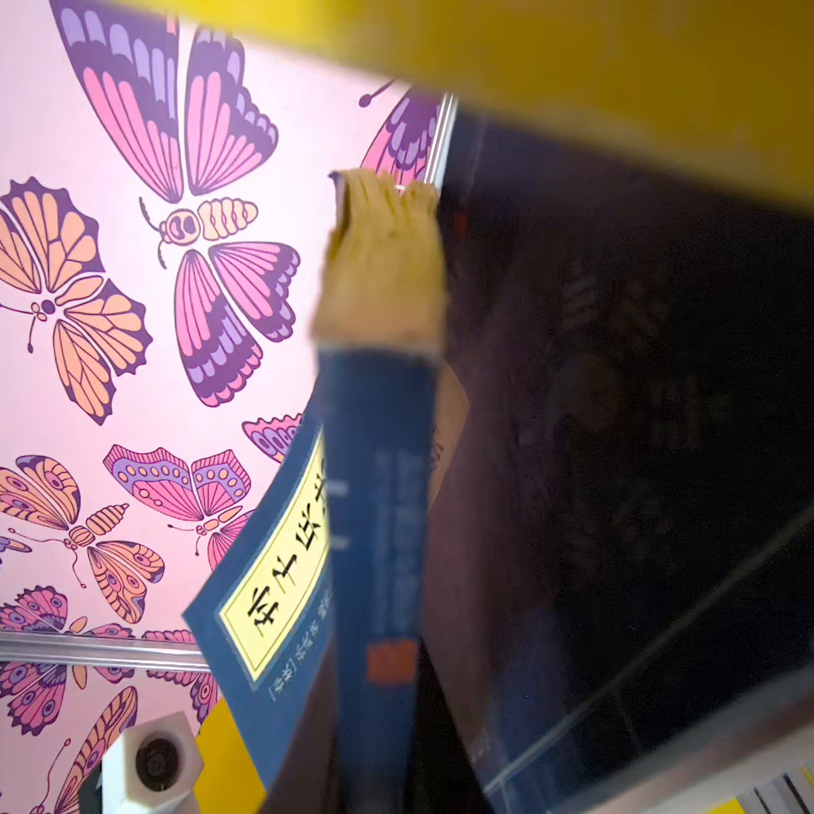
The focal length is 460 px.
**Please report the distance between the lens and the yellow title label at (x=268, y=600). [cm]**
16.2

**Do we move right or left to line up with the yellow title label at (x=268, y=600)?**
left

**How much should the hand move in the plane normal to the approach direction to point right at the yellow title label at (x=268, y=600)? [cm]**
left 3.8, then down 4.4

